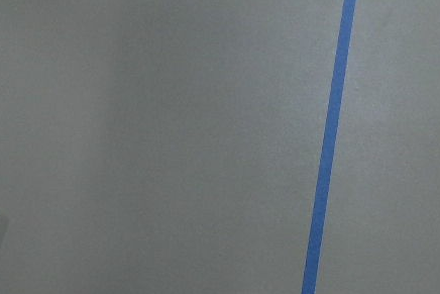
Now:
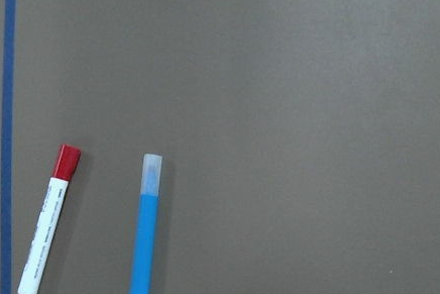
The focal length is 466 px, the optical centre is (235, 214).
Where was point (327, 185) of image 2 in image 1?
[163, 269]
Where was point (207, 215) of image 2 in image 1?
[28, 281]
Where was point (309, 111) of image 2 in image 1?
[160, 188]
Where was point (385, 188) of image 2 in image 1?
[223, 282]
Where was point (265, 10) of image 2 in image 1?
[136, 79]
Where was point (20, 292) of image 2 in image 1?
out of view
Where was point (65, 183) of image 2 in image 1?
out of view
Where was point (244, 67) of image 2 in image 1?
[103, 131]
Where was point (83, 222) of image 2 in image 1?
out of view
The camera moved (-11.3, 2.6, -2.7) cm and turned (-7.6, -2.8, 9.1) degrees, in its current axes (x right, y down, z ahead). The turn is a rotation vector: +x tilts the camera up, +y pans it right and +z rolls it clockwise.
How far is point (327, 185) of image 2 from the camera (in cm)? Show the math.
In image 1: (163, 269)
Lens distortion: small
Corrected for the turn = (163, 269) rotated by (7.6, 2.8, -9.1) degrees = (191, 216)
Parallax in x = 191 - 327 = -136 px
Pixels from centre = 191 - 235 = -44 px
Depth = (focal length * move right - pixels from centre * move ahead) / parallax = (466 * (-11.3) - (-44) * (-2.7)) / (-136) = (-5265.8 - 118.8) / (-136) = -5384.6 / (-136) = 39.6 cm
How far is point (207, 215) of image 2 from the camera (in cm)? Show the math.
In image 1: (28, 281)
Lens distortion: small
Corrected for the turn = (28, 281) rotated by (7.6, 2.8, -9.1) degrees = (65, 247)
Parallax in x = 65 - 207 = -142 px
Pixels from centre = 65 - 235 = -170 px
Depth = (focal length * move right - pixels from centre * move ahead) / parallax = (466 * (-11.3) - (-170) * (-2.7)) / (-142) = (-5265.8 - 459) / (-142) = -5724.8 / (-142) = 40.3 cm
